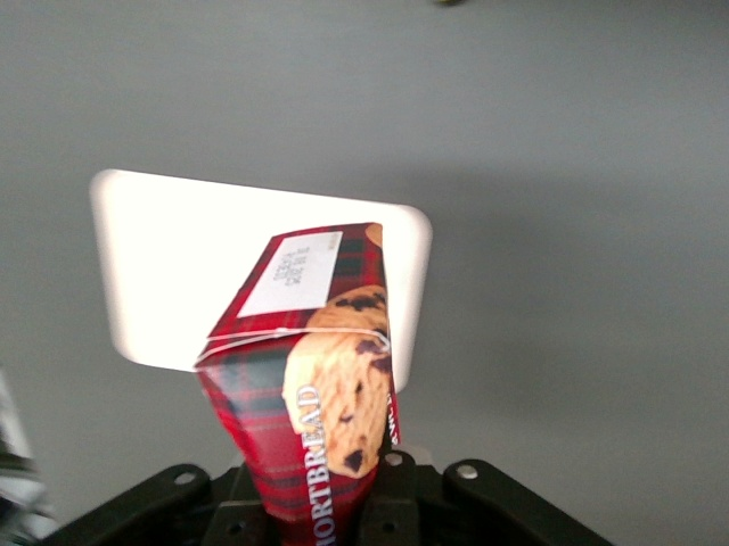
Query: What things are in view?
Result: A red tartan shortbread package, a white rounded rectangular object, black gripper fingers and a grey surface are in view.
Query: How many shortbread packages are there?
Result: Just one
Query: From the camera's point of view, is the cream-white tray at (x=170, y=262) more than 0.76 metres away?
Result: No
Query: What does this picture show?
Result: A black gripper is holding a red plaid shortbread package above a white rounded rectangle on a grey surface.
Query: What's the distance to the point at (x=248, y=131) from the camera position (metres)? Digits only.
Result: 0.390
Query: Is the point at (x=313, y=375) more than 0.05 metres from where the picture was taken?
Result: Yes
